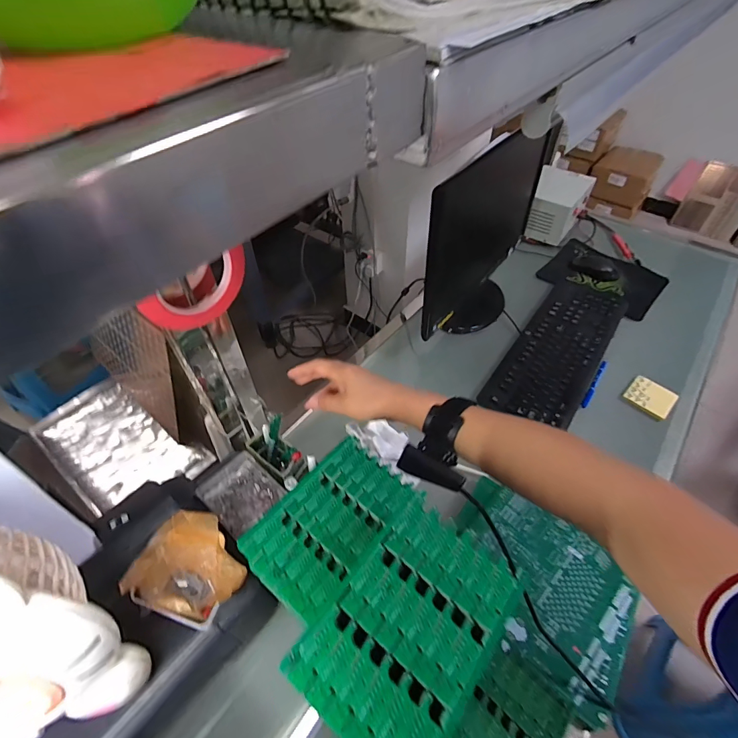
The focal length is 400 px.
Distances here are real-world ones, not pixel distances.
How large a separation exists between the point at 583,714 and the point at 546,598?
0.12 m

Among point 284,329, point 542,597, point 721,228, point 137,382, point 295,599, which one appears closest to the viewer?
point 295,599

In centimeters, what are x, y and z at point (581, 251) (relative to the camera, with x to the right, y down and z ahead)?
(56.3, -31.1, 106.3)

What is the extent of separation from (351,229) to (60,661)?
4.768ft

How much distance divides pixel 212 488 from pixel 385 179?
118.8cm

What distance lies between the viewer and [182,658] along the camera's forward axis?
0.41 meters

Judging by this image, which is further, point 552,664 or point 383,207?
point 383,207

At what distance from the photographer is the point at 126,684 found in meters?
0.36

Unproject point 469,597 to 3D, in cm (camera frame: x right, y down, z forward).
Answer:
(6.1, 13.7, 24.1)

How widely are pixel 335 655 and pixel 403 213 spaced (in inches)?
54.55

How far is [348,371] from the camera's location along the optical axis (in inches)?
17.88

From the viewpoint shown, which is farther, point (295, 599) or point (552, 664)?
point (552, 664)

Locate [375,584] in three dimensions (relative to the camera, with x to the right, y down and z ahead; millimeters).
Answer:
(4, 131, 245)

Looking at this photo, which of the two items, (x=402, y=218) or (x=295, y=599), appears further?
(x=402, y=218)

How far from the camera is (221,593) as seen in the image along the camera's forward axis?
425mm

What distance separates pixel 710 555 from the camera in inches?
10.31

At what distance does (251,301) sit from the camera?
1.70 meters

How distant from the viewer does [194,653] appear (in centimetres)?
41.7

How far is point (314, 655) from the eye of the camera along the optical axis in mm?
221

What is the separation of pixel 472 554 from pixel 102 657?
30.7 cm

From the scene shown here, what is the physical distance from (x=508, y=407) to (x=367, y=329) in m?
1.16

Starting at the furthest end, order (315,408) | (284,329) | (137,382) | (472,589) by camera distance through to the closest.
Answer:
1. (284,329)
2. (137,382)
3. (315,408)
4. (472,589)

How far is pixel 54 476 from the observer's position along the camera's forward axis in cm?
112.9
